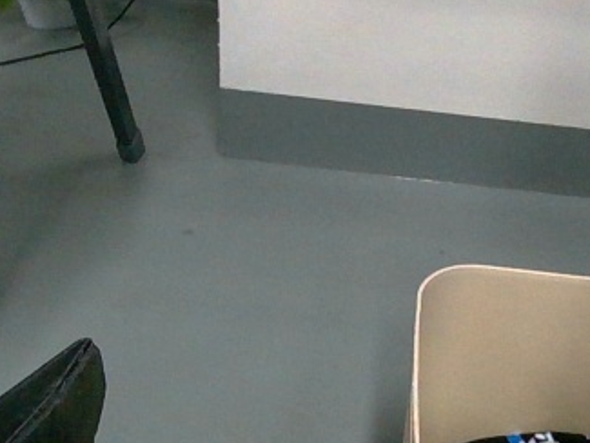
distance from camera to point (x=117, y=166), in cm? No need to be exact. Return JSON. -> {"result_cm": 122}
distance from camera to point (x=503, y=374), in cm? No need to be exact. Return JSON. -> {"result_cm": 64}
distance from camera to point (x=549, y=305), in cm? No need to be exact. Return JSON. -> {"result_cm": 59}
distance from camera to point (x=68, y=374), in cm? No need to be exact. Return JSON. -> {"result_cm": 9}
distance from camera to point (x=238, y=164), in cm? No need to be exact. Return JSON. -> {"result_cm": 124}
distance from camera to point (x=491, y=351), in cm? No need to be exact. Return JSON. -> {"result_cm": 63}
